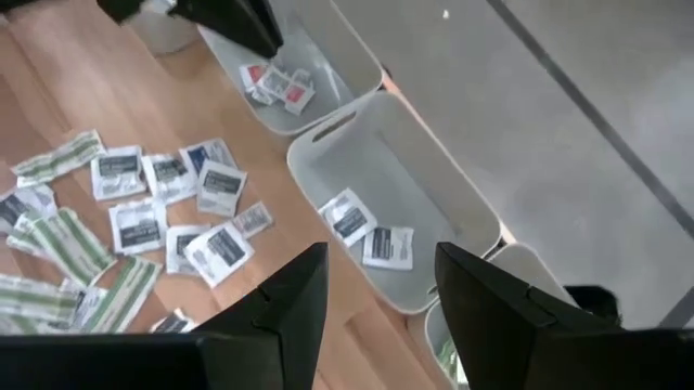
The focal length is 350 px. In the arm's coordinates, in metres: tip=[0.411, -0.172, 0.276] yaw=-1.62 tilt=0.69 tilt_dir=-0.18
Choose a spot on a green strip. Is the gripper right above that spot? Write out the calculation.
Green strip: pixel (41, 226)
Spot straight below the gripper: (335, 296)
Gap right in the image ≈ -0.292 m
Gap up in the image ≈ 0.061 m
Image right, in the arm's axes = (cos(yaw), sin(yaw)) = (cos(-1.62), sin(-1.62)) = (-0.049, -0.999)
Image up, in the arm's axes = (-sin(yaw), cos(yaw)) = (0.999, -0.049)
Move = gap right × image right + gap up × image up = -0.292 × (-0.049, -0.999) + 0.061 × (0.999, -0.049) = (0.075, 0.289) m
New position = tip + move = (0.411, -0.172) + (0.075, 0.289) = (0.486, 0.117) m
Distance to move = √(0.075² + 0.289²) = 0.299 m
Lined up (within 0.02 m)? 0.299 ≥ 0.02, so no
